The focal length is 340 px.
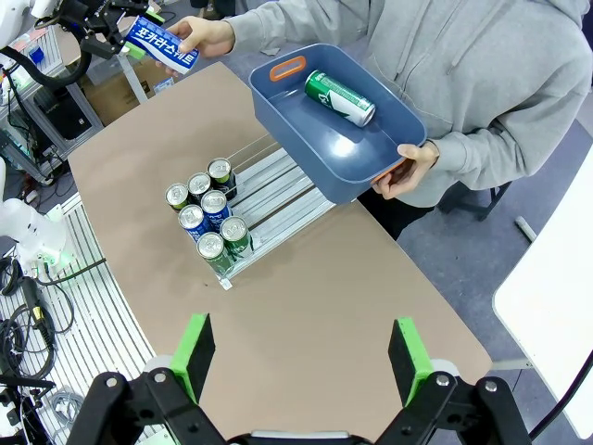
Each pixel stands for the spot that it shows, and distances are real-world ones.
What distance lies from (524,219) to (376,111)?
69.76 inches

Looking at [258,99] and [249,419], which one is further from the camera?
[249,419]

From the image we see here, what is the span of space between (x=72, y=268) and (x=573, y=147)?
129.45 inches

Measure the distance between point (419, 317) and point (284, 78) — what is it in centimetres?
57.9

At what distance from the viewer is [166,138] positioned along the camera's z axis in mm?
881

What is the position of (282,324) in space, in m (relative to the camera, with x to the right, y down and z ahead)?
(-0.029, 0.201, 0.694)

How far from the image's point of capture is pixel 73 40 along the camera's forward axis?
1332 mm

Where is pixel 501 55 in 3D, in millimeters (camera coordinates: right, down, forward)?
(339, -289, 420)

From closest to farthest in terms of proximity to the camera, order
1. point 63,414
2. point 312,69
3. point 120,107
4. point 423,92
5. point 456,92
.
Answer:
1. point 456,92
2. point 423,92
3. point 312,69
4. point 63,414
5. point 120,107

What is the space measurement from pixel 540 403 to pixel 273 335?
68.26 inches

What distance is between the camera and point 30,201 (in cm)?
174.5

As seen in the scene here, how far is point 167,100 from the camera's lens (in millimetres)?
936

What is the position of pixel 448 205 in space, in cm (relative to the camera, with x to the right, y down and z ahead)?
(85.7, -14.2, 173.2)

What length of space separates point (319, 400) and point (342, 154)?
493mm

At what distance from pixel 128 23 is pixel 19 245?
1199mm

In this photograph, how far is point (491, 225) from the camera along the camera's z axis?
1.763 m

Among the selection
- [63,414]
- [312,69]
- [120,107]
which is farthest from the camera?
[120,107]

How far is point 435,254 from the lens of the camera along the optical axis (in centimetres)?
170.8

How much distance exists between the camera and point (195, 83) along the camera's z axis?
96.2 centimetres

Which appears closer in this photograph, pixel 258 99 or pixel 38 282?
pixel 258 99

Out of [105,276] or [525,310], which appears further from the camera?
[105,276]

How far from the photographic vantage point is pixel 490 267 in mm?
1674

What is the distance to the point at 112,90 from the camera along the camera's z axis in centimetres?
175.3
